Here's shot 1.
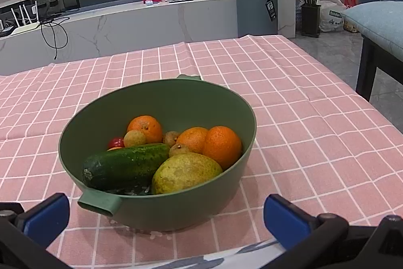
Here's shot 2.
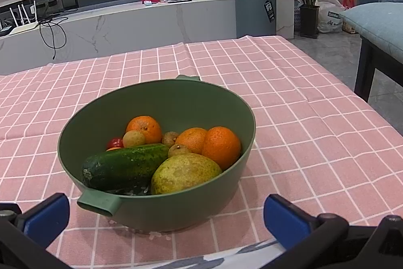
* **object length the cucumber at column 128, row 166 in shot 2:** 3.0 in
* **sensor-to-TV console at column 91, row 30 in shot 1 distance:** 70.1 in
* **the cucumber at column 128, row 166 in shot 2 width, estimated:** 1.6 in
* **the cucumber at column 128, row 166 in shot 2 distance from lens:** 10.9 in
